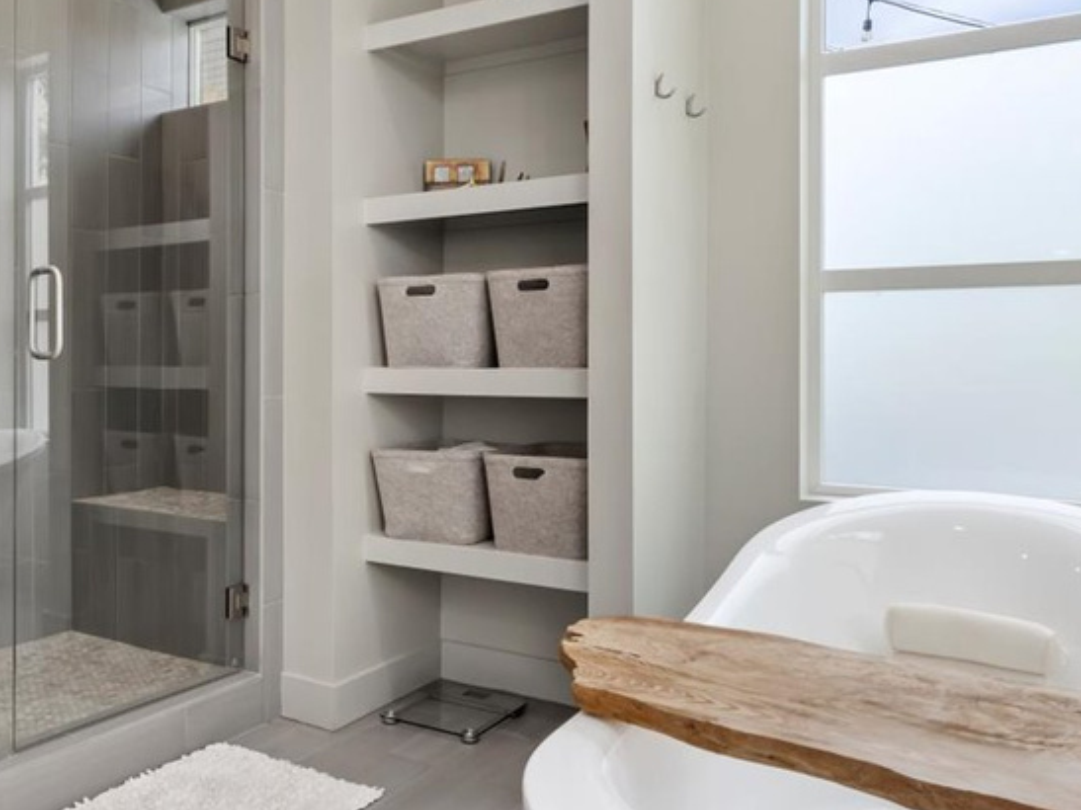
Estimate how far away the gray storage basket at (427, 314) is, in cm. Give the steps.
Edges: (378, 320), (490, 320)
True size ≈ 28.4 cm
Apparent size = 490 − 378 = 112 px
Focal length ≈ 990 px
Depth = focal length × true size ÷ apparent size = 990 × 28.4 ÷ 112 = 251.0 cm
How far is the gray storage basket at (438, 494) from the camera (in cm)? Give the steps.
Edges: (376, 494), (487, 494)
True size ≈ 28.4 cm
Apparent size = 487 − 376 = 111 px
Depth = focal length × true size ÷ apparent size = 990 × 28.4 ÷ 111 = 253.3 cm
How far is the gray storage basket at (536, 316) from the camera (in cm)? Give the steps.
Edges: (537, 267), (537, 368)
True size ≈ 24.4 cm
Apparent size = 368 − 267 = 101 px
Depth = focal length × true size ÷ apparent size = 990 × 24.4 ÷ 101 = 239.2 cm
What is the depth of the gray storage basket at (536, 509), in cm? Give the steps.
Edges: (535, 445), (535, 556)
True size ≈ 26.8 cm
Apparent size = 556 − 445 = 111 px
Depth = focal length × true size ÷ apparent size = 990 × 26.8 ÷ 111 = 239.0 cm
